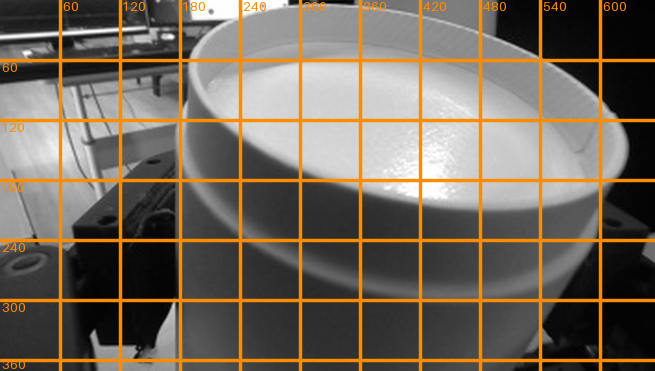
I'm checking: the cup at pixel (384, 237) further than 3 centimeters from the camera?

Yes

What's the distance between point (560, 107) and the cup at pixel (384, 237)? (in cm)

About 6.0 centimeters

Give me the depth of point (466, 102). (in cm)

About 9.1 centimeters

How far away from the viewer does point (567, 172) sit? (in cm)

About 7.4 centimeters

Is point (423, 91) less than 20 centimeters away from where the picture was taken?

Yes

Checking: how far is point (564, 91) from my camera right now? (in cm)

About 8.5 centimeters

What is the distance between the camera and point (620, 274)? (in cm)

About 7.8 centimeters

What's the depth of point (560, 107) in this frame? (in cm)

About 8.6 centimeters

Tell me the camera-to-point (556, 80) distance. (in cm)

About 8.7 centimeters

